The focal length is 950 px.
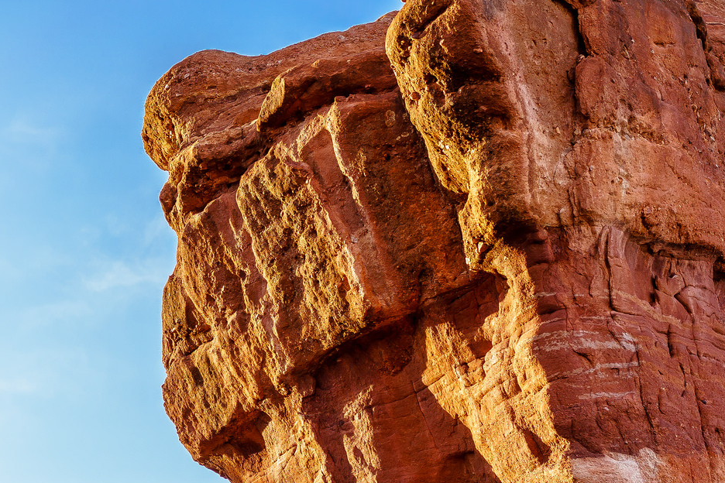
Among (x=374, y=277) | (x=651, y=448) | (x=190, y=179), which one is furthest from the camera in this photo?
(x=190, y=179)

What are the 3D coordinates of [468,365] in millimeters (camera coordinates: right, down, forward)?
(1042, 1257, 9677)

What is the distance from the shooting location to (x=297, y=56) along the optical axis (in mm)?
13539

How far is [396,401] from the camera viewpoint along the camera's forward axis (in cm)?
1051

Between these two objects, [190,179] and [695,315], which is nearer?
[695,315]

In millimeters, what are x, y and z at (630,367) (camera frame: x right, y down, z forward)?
(2335, 1125, 8694)

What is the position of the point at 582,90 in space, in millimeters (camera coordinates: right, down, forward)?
(1988, -1370, 9225)

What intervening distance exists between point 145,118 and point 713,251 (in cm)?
780

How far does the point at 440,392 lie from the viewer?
10.1 meters

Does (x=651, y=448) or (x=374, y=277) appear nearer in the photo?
(x=651, y=448)

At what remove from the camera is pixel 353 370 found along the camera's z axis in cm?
1088

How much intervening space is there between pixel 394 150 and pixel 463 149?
1.36 metres

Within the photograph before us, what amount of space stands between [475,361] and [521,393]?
864 mm

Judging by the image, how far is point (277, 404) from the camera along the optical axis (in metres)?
11.6

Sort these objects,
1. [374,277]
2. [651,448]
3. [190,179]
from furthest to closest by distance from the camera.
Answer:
[190,179]
[374,277]
[651,448]

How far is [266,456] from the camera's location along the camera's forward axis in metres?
12.2

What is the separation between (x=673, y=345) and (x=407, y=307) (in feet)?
8.40

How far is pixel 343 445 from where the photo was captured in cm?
1089

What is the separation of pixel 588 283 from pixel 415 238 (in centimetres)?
193

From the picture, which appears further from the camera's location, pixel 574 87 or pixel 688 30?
pixel 688 30

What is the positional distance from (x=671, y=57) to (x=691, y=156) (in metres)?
1.26

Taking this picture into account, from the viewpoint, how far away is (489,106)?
8.75 m

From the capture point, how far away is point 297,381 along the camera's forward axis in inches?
441
